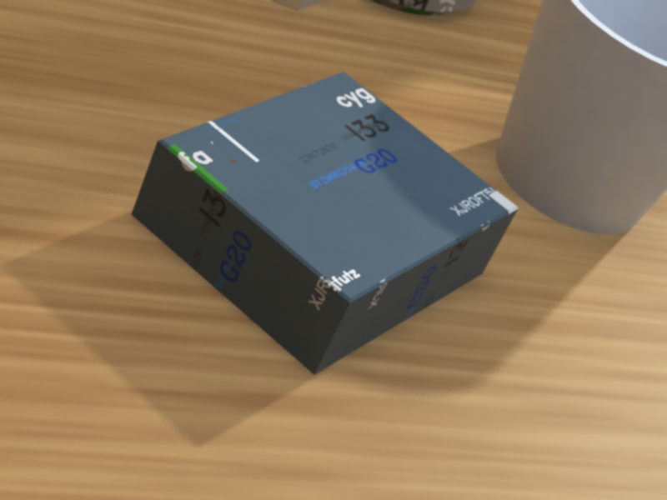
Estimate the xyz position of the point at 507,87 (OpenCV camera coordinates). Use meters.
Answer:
(0.068, -0.063, 0.603)

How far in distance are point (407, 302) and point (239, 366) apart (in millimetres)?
59

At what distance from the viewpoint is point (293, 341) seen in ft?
1.426

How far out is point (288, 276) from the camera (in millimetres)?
428

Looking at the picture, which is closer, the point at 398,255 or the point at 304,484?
the point at 304,484

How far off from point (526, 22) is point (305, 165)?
225 mm

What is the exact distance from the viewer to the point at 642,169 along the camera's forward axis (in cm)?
52.1

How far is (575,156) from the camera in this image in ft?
1.711

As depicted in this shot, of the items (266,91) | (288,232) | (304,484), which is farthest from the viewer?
(266,91)

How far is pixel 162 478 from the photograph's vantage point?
0.385m

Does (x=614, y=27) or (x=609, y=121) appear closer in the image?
(x=609, y=121)

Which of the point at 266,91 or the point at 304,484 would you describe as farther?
the point at 266,91

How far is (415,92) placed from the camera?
1.885 feet

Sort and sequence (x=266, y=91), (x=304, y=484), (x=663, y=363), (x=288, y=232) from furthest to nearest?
(x=266, y=91)
(x=663, y=363)
(x=288, y=232)
(x=304, y=484)

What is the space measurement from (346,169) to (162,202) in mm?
56

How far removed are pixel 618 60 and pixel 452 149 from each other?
81 millimetres

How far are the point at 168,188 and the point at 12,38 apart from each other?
0.099m

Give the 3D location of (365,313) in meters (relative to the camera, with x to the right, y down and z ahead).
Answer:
(0.009, 0.018, 0.434)

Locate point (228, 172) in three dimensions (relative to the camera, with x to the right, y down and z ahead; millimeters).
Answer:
(-30, -22, 442)

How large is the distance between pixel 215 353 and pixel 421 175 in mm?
93

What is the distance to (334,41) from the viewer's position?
0.582 m

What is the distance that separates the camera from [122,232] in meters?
0.453

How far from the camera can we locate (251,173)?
44.5 centimetres
